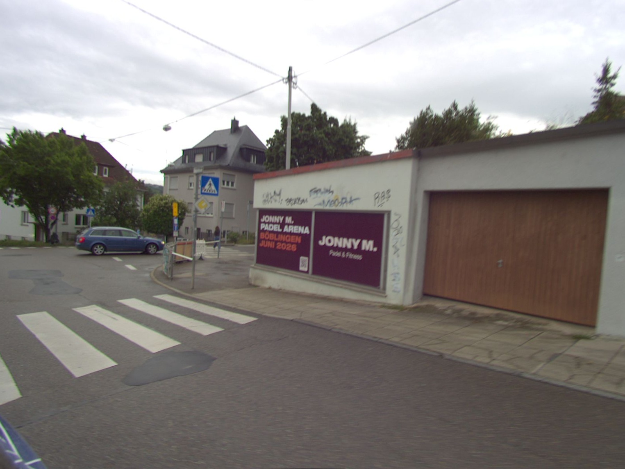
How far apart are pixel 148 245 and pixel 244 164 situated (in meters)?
22.2

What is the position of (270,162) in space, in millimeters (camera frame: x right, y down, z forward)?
(-4392, -7405, 40899)

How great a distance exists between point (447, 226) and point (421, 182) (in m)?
1.07

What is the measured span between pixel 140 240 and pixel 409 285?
1750 cm

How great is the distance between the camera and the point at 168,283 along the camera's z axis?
12127mm

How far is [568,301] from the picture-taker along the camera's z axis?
6.65 metres

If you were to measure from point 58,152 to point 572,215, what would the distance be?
39.1 m

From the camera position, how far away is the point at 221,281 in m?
12.7

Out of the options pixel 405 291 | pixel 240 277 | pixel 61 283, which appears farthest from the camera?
pixel 240 277

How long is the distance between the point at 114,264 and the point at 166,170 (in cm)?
3412

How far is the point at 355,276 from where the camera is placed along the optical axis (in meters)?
9.73

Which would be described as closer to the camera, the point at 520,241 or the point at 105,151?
the point at 520,241

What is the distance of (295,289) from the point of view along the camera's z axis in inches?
432

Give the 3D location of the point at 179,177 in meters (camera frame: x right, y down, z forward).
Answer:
(-16.02, -6.62, 46.72)

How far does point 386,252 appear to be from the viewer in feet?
29.6

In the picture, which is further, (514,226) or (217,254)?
(217,254)

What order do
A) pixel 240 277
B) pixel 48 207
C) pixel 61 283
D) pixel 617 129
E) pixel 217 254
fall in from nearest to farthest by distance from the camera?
pixel 617 129 → pixel 61 283 → pixel 240 277 → pixel 217 254 → pixel 48 207

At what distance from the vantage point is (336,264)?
1016 centimetres

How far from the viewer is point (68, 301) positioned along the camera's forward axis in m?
8.67

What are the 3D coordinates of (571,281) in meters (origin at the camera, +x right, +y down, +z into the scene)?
(4.37, 0.78, 6.61)

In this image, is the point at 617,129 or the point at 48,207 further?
the point at 48,207

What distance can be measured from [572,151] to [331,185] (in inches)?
208

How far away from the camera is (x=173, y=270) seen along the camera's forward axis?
15368 mm
